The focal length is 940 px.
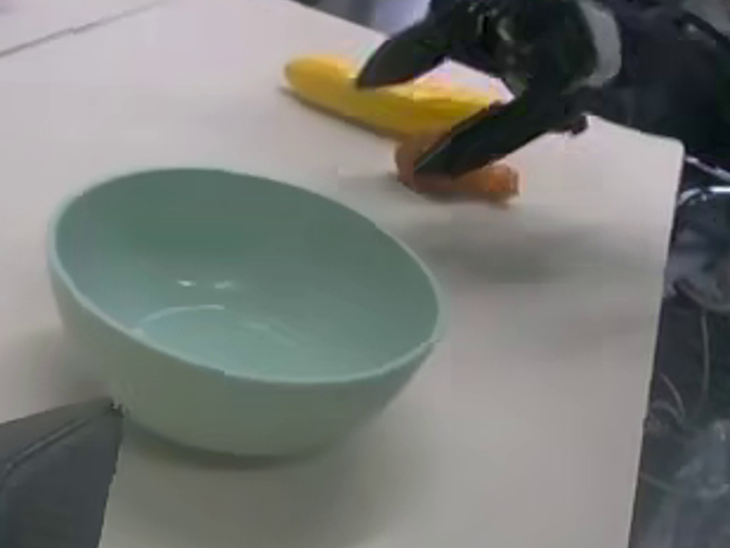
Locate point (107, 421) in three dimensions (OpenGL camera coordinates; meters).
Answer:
(-0.027, -0.016, -0.097)

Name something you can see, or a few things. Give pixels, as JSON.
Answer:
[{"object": "banana", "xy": [376, 95]}]

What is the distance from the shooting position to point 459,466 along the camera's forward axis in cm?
32.6

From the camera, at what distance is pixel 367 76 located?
50.5 cm

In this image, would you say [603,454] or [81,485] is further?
[603,454]

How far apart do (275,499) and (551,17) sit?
26.2cm

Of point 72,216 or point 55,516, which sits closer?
point 55,516

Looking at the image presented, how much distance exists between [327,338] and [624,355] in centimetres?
15.0

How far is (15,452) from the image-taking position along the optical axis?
0.251ft

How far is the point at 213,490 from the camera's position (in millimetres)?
283

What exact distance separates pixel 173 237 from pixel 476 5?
0.201 metres

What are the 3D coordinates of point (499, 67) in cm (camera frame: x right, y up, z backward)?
(6.7, 10.1, -47.5)

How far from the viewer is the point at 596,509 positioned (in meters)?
0.327

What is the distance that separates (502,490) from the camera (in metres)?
0.322

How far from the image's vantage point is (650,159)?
0.681 metres

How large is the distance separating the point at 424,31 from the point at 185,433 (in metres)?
0.282

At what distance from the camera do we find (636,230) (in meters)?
0.556
